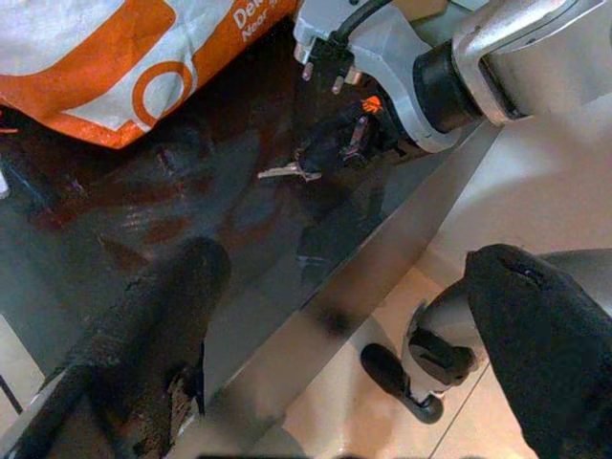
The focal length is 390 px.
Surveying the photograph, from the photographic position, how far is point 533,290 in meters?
0.077

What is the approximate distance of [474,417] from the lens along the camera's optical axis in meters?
0.722

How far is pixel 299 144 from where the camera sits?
29.5cm

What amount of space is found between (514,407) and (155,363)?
0.072m

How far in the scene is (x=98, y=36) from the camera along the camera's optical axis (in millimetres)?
251

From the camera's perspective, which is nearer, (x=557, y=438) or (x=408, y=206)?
(x=557, y=438)

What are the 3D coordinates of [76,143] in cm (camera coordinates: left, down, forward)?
(19.7, -7.3, 31.5)

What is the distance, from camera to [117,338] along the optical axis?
0.061 m

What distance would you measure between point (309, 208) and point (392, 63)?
116mm

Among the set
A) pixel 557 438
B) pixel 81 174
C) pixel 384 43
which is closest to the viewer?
pixel 557 438

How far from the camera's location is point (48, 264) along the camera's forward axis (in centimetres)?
26.0

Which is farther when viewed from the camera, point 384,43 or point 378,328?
point 378,328

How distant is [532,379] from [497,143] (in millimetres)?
578

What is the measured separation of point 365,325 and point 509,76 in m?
0.684

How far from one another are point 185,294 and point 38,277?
241 millimetres

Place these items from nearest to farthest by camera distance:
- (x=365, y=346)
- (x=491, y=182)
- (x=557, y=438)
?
1. (x=557, y=438)
2. (x=491, y=182)
3. (x=365, y=346)

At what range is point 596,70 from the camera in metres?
0.163

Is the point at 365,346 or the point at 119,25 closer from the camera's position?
the point at 119,25

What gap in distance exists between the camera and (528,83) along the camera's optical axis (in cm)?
17.6

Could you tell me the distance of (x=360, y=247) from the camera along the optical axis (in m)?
0.271

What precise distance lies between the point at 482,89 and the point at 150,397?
19.7cm

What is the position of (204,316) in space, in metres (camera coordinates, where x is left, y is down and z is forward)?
(0.024, 0.019, 0.086)

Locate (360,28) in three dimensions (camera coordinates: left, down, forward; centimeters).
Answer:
(-2.7, -11.1, 20.7)
